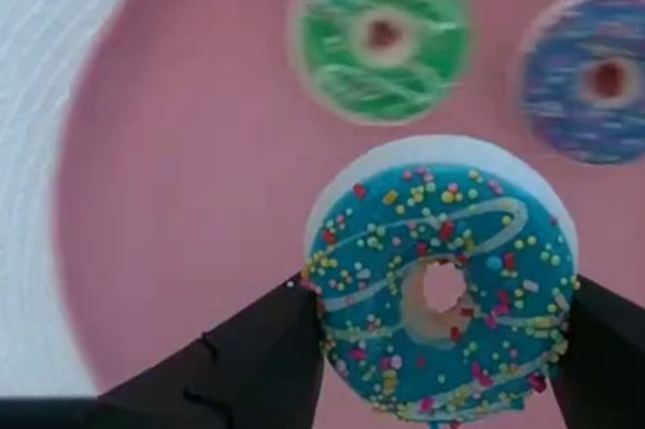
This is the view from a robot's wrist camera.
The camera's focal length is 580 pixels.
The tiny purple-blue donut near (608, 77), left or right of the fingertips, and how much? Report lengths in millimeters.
Right by 51 mm.
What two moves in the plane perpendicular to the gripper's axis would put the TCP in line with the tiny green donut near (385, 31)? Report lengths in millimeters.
Left by 10 mm, then up by 44 mm.
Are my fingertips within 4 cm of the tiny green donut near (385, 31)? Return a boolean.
False
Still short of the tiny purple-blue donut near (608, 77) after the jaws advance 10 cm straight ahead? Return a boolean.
False
